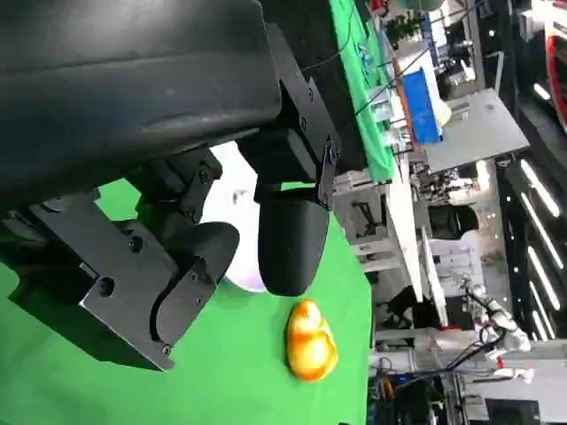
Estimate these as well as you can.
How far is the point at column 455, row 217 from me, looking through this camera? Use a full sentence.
The range from the camera to the point at column 455, row 217 is 321.2 cm.

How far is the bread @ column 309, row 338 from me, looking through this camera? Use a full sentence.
The range from the camera to the bread @ column 309, row 338 is 44.9 cm.

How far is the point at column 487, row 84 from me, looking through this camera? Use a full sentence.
The range from the camera to the point at column 487, row 84 is 429.1 cm.

